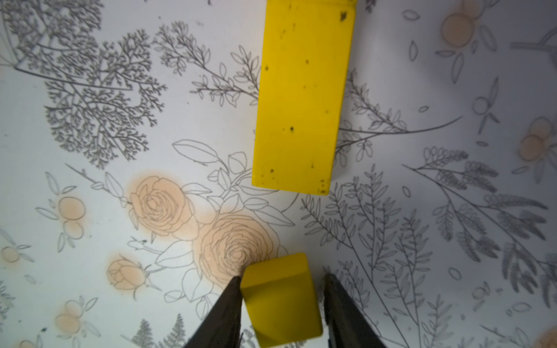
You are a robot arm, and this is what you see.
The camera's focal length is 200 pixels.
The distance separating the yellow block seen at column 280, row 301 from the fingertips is 0.012 meters.
